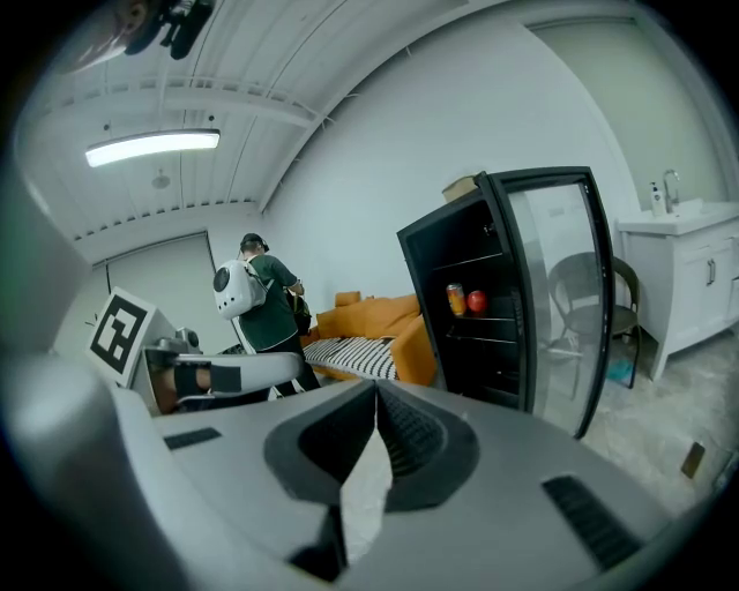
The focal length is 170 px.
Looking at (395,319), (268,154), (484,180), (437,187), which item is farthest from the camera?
(268,154)

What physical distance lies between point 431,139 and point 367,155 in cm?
58.0

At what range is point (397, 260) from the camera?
1426 millimetres

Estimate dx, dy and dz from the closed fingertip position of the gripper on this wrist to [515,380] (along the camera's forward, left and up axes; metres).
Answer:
(0.523, -0.660, -0.346)

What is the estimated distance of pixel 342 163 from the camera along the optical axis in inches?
57.72

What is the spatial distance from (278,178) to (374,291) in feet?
7.200

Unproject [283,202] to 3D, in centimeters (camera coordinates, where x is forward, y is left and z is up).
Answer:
(224.7, 136.4, 137.4)

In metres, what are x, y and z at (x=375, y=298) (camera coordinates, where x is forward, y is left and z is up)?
(1.581, -0.009, -0.035)

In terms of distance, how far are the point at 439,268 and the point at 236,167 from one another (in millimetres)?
2776

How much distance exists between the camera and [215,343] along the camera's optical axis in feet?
6.502

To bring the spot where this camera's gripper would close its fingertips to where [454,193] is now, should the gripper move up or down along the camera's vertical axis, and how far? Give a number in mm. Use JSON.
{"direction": "up", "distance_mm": 323}

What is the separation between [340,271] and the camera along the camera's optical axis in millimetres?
1875

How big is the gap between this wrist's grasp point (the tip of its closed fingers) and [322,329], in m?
2.032

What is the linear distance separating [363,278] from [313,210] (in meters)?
1.054

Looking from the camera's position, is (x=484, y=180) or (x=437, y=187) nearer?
(x=484, y=180)

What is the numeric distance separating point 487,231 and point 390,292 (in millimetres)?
1182

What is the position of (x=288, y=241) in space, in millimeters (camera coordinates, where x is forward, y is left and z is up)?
(2395, 1303, 792)

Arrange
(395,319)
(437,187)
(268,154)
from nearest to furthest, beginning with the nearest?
(437,187), (395,319), (268,154)

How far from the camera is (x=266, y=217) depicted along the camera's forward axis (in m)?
2.687

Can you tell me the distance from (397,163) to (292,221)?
1681mm

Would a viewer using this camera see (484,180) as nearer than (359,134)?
Yes

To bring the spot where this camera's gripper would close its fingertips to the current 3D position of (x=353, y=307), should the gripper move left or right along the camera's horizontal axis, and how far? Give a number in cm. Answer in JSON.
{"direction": "left", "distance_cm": 20.0}

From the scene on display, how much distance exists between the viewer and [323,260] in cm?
199.8

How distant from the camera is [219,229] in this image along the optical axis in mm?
2121

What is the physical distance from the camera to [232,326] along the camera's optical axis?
2.219 metres

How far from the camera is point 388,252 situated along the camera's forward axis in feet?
4.782

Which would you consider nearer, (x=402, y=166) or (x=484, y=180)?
(x=484, y=180)
